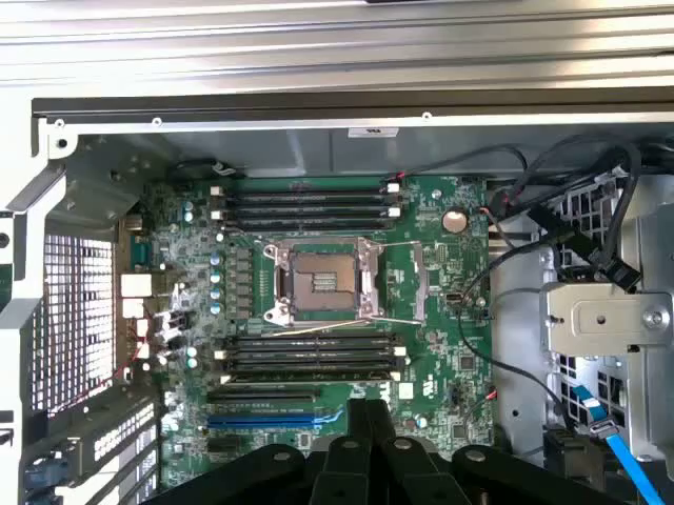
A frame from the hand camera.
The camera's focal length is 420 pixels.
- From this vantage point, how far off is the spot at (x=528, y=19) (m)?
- 0.388 m
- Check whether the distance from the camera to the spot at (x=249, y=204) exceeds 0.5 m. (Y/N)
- N
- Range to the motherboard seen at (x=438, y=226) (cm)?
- 35.7 cm
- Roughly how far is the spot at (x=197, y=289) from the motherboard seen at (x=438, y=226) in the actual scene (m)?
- 0.215 m
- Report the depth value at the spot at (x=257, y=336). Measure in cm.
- 35.1 cm
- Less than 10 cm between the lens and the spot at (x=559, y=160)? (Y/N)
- N
